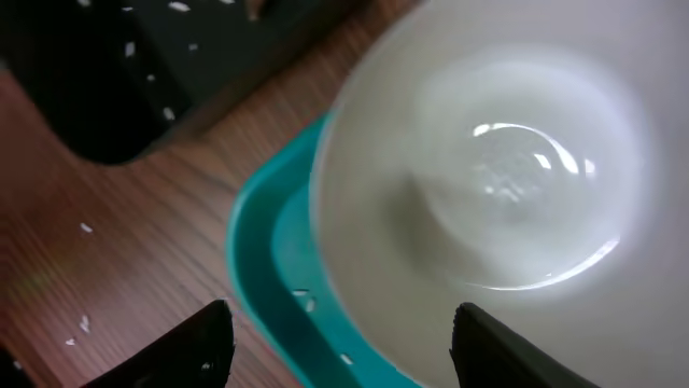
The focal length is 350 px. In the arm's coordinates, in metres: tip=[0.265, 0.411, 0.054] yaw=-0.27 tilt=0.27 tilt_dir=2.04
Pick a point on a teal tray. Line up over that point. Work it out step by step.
Teal tray: at (278, 278)
Spot straight below the gripper: (346, 304)
Offset right in the picture ≈ -0.040 m
Offset up in the picture ≈ -0.018 m, after correcting for the viewing angle (in raw pixels, the point is above the landing spot)
Picture right, in the arm's axes = (cos(yaw), sin(yaw)) = (cos(-0.27), sin(-0.27)) = (0.964, -0.267)
Picture up, in the arm's axes = (-sin(yaw), cos(yaw)) = (0.267, 0.964)
Move = offset right · picture right + offset up · picture up = -0.040 · (0.964, -0.267) + (-0.018) · (0.267, 0.964) = (-0.043, -0.007) m
Goal = tip + move = (0.265, 0.411) + (-0.043, -0.007) = (0.222, 0.404) m
Length of the move = √((-0.043)² + (-0.007)²) = 0.044 m
Lined up before moving (within 0.02 m)? 0.044 ≥ 0.02, so no
